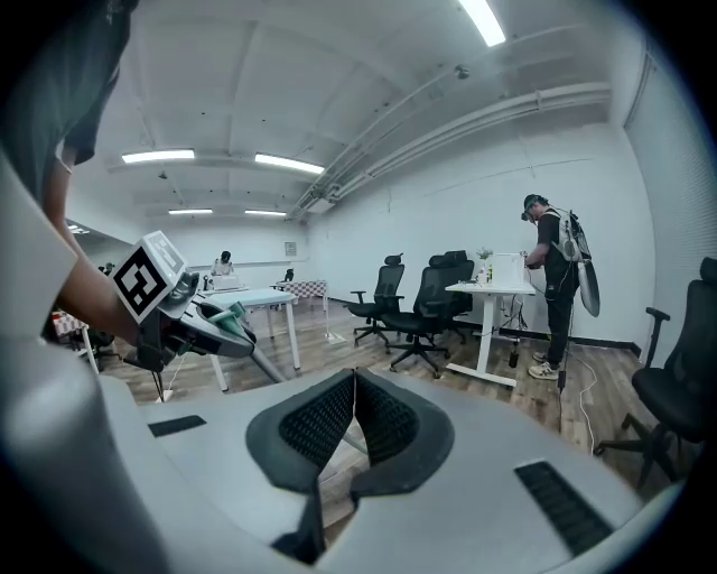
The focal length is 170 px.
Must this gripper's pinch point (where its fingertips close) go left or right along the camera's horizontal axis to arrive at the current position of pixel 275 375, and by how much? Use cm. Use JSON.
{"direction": "left", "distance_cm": 11.6}

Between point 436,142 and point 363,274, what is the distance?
9.413 feet

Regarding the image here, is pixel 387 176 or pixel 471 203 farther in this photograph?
pixel 387 176

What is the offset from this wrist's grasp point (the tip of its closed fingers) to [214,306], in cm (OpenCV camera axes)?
(-20.2, -2.0, 9.7)

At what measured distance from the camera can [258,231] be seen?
508.3cm

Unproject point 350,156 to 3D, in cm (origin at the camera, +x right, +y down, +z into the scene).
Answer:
(-14.6, -269.0, 305.0)

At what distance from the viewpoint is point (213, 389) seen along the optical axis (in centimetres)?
104.3

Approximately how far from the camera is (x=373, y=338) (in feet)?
7.169

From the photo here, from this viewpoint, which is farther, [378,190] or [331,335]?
[378,190]

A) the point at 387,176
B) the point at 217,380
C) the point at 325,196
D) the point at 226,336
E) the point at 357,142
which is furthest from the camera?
the point at 325,196

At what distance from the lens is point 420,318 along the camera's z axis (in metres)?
1.477

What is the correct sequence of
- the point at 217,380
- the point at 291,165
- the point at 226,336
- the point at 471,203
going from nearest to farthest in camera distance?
the point at 226,336 < the point at 217,380 < the point at 471,203 < the point at 291,165

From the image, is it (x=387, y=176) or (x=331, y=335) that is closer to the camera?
(x=331, y=335)

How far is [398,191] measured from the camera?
2.908 meters

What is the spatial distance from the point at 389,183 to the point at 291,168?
218.8cm

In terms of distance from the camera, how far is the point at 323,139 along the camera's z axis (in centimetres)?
266.5

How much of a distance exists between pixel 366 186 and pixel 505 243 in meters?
3.046

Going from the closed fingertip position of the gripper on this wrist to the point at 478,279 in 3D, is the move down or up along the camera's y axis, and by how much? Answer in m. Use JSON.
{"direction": "up", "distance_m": 0.091}

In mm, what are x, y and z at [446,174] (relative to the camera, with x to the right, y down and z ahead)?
(1368, -1685, 2139)

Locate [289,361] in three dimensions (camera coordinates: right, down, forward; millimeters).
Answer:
(-729, 835, 1661)

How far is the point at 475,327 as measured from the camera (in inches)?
81.91

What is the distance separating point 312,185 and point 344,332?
10.306 feet

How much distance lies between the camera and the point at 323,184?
3.840 metres

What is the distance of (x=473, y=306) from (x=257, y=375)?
9.098 feet

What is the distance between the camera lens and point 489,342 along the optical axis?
3.293 ft

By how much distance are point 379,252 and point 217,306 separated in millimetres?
3379

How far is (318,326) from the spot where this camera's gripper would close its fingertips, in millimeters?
2856
